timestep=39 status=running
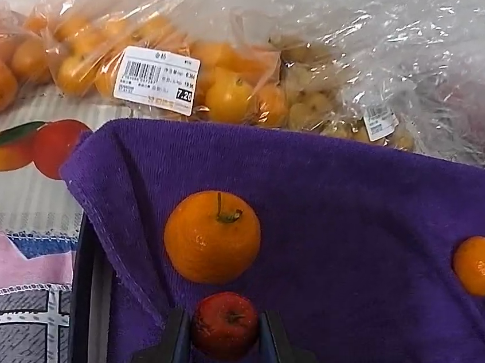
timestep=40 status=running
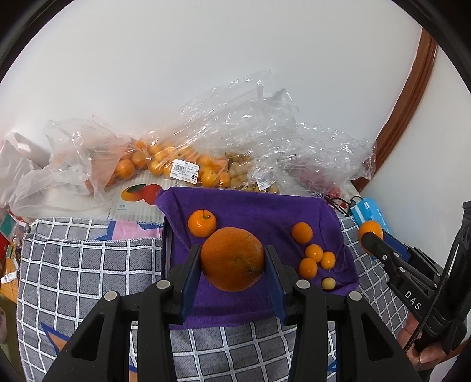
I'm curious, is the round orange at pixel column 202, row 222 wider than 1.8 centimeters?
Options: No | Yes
Yes
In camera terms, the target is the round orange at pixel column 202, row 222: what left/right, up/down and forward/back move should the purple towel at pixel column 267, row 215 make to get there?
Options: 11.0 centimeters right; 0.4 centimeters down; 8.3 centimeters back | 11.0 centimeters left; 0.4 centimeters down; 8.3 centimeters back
11.0 centimeters left; 0.4 centimeters down; 8.3 centimeters back
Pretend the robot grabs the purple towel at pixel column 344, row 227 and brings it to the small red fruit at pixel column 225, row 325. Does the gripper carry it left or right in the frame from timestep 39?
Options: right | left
left
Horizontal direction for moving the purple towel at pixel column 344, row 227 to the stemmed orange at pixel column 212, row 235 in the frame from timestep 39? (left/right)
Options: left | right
left
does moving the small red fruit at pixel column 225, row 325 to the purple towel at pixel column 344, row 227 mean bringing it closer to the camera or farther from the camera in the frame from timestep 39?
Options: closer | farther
farther
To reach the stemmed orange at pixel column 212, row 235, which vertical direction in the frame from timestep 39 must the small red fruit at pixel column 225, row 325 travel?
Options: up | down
up
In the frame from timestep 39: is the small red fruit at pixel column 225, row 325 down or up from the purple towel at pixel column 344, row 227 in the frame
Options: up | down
down
